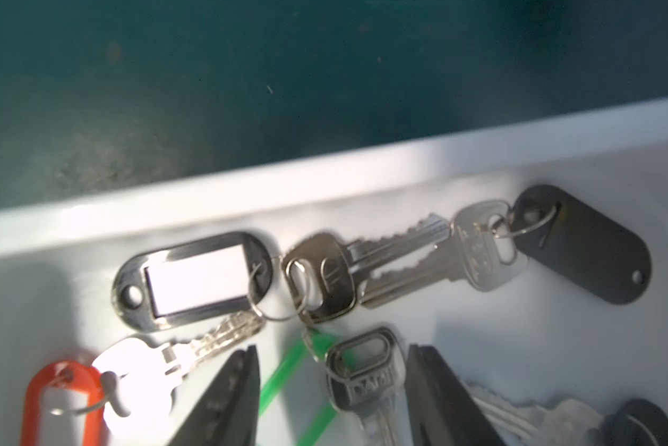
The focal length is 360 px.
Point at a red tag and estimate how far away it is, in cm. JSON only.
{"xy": [59, 432], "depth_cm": 10.3}
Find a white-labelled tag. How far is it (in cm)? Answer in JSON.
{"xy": [198, 280], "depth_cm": 10.7}
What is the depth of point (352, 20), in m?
0.120
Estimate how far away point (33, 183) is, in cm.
11.5
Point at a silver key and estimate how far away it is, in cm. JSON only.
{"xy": [359, 383], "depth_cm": 10.9}
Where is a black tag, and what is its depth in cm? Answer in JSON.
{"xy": [589, 249], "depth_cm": 11.4}
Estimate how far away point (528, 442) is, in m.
0.112
